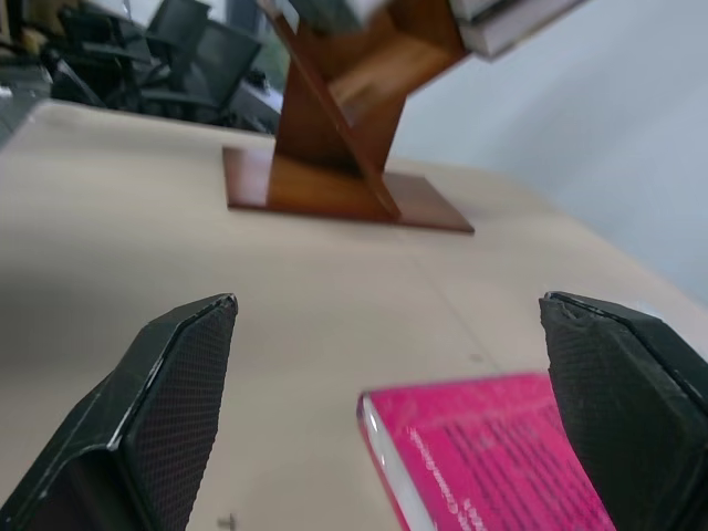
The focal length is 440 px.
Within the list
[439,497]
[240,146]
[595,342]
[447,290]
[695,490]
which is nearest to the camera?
[695,490]

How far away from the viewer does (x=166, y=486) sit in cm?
6.4

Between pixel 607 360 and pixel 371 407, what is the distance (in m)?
0.157

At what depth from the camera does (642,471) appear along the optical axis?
0.065 meters

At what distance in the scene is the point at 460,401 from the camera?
0.231m

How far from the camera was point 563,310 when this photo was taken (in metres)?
0.092

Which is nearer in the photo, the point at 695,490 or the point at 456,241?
the point at 695,490

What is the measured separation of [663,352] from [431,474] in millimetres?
145

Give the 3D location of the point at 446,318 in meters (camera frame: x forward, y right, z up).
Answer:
(0.339, 0.076, -0.041)

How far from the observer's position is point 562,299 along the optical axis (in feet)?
0.310

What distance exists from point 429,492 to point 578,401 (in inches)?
4.73

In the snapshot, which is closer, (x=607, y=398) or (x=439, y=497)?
(x=607, y=398)

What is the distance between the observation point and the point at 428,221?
481mm

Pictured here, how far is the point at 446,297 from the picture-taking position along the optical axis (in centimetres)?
36.6

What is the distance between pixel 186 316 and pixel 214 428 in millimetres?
24

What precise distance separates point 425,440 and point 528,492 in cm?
4.9

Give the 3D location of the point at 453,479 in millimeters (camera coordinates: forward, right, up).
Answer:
(189, 46, -94)

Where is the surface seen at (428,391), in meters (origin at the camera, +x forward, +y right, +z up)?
(0.232, 0.043, -0.067)

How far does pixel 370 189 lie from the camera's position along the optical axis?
0.515 m

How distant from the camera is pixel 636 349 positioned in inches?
2.72

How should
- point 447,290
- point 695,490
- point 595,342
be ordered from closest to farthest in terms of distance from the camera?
point 695,490, point 595,342, point 447,290

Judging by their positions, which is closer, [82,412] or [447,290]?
[82,412]

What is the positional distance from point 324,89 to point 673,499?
0.412m
